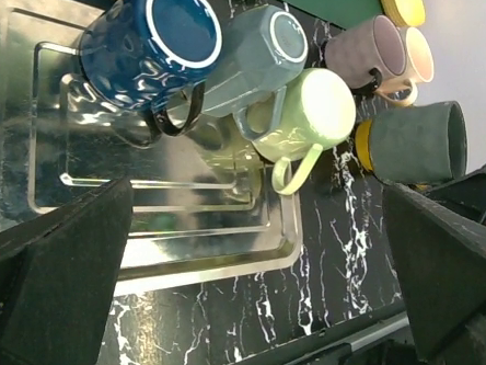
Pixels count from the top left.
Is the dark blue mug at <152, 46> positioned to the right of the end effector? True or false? False
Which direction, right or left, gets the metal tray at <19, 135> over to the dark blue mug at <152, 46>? right
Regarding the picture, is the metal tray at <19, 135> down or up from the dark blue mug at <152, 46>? down
